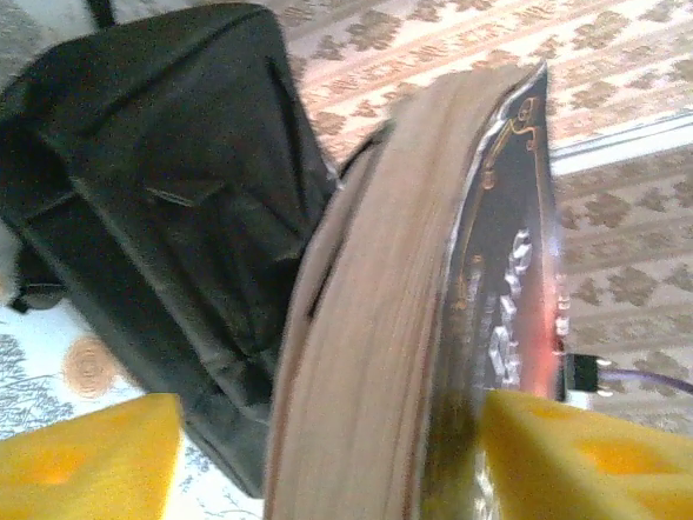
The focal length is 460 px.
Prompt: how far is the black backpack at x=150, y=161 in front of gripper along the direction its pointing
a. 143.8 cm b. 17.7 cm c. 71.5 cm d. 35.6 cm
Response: b

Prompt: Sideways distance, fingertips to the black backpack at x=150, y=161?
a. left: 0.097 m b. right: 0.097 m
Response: a

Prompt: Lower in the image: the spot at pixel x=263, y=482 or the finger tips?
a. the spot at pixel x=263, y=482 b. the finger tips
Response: a

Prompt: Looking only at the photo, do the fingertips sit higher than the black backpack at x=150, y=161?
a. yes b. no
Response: b

